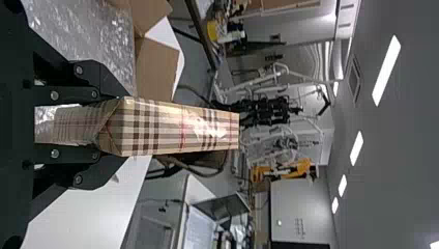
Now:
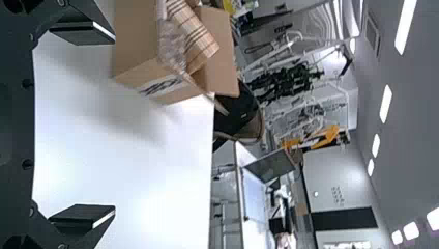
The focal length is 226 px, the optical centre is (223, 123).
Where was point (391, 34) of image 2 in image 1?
[370, 85]
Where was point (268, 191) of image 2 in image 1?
[218, 230]
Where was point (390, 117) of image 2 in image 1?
[359, 163]
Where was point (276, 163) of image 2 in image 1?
[230, 204]
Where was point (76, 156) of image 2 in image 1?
out of view
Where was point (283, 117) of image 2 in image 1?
[258, 143]
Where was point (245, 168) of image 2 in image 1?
[194, 206]
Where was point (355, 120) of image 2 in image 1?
[327, 158]
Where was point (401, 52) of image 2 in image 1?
[376, 103]
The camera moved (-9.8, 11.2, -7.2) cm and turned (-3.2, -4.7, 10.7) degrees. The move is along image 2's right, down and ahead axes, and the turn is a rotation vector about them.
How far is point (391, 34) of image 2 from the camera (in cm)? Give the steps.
Match in image 1: (370, 85)
Lens distortion: small
With the camera's turn undone = (370, 85) rotated by (3.2, 4.7, -10.7) degrees = (389, 39)
Shift in y = 39 - 34 = 5 px, too small to triangulate
Depth ≈ 393.1 cm
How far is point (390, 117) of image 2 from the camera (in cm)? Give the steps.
Match in image 1: (359, 163)
Lens distortion: small
With the camera's turn undone = (359, 163) rotated by (3.2, 4.7, -10.7) degrees = (389, 123)
Shift in y = 123 - 117 = 6 px, too small to triangulate
Depth ≈ 490.8 cm
